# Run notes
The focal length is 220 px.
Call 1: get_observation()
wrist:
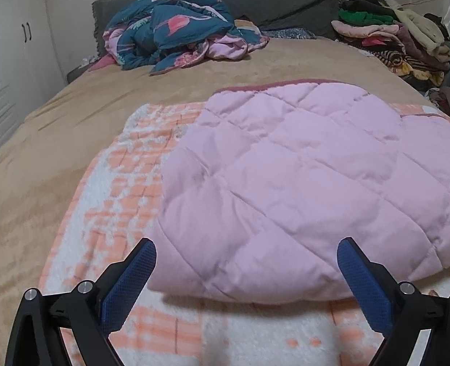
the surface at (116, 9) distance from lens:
132.3 cm
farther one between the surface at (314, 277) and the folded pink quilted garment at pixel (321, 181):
the folded pink quilted garment at pixel (321, 181)
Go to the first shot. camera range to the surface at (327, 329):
14.6 cm
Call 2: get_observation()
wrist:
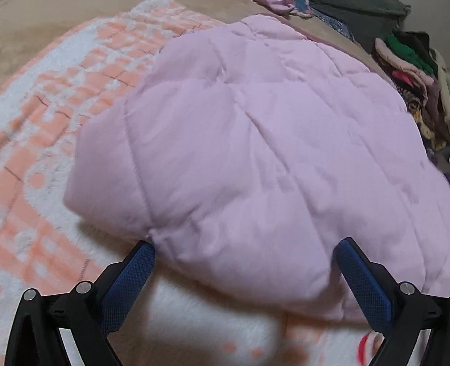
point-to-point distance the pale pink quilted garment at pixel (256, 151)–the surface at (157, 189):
5.3 cm
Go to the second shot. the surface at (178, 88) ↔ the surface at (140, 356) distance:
16.7 cm
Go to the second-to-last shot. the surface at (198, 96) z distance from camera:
59.1 cm
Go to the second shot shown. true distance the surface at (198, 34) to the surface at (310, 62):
11.0 cm
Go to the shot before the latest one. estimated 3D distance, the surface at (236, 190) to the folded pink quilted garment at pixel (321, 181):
7.6 cm
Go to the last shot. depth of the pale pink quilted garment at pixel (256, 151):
11.3 cm
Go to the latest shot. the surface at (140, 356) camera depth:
10.3 cm
